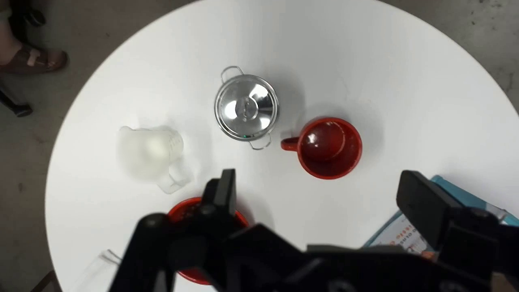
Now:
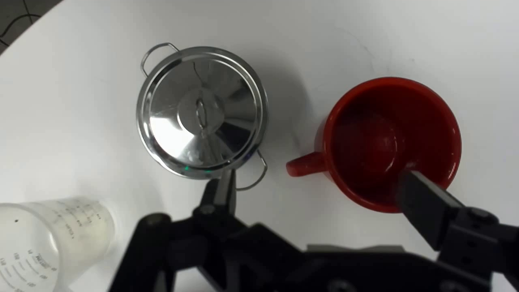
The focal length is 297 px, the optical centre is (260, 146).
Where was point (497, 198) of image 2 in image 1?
[387, 184]
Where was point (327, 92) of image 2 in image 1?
[316, 105]
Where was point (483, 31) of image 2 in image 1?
[414, 94]
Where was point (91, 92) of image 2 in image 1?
[184, 69]
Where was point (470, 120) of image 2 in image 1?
[388, 141]
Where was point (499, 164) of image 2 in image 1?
[394, 168]
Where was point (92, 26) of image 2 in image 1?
[191, 30]
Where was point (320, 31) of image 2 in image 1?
[322, 69]
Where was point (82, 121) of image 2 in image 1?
[176, 85]
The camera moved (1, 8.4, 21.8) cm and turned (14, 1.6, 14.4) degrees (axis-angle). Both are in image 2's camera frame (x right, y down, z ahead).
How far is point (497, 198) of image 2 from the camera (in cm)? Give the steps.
Match in image 1: (387, 184)
Lens distortion: small
With the camera's turn undone = (387, 184) rotated by (-14, -1.6, -14.4) degrees = (398, 226)
Disparity in x = 398 − 497 = -99 px
Pixels from centre = 398 − 260 = 138 px
Depth = (focal length × move right − pixels from centre × move ahead) ÷ disparity = (297 × 1 − 138 × 21.8) ÷ (-99) = (297 − 3008.4) ÷ (-99) = -2711.4 ÷ (-99) = 27.4 cm
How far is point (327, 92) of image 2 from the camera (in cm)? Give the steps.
Match in image 1: (316, 105)
Lens distortion: small
With the camera's turn undone = (316, 105) rotated by (-14, -1.6, -14.4) degrees = (304, 166)
Disparity in y = 166 − 92 = 74 px
Pixels from centre = 166 − 146 = 20 px
Depth = (focal length × move down − pixels from centre × move ahead) ÷ disparity = (297 × 8.4 − 20 × 21.8) ÷ 74 = (2494.8 − 436) ÷ 74 = 2058.8 ÷ 74 = 27.8 cm
